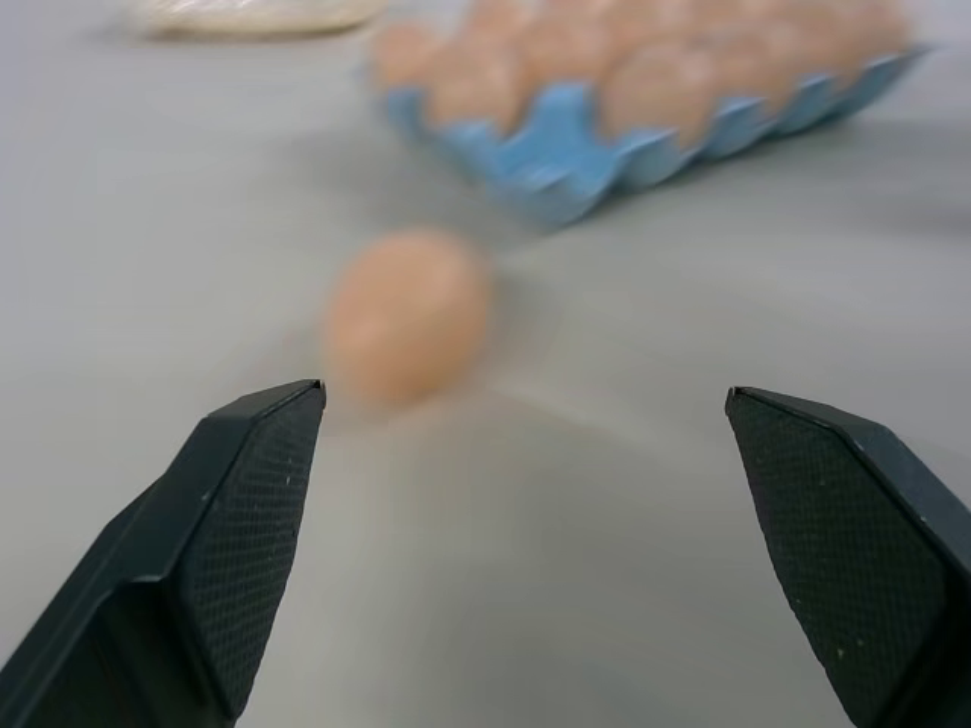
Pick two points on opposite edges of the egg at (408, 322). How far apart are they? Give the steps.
Real size ≈ 4.4 cm
Endpoints: (408, 231), (408, 402)
Size in the image = 402 − 231 = 171 px
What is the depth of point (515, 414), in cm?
15.1
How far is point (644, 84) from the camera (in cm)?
22.3
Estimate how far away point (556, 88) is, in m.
0.226
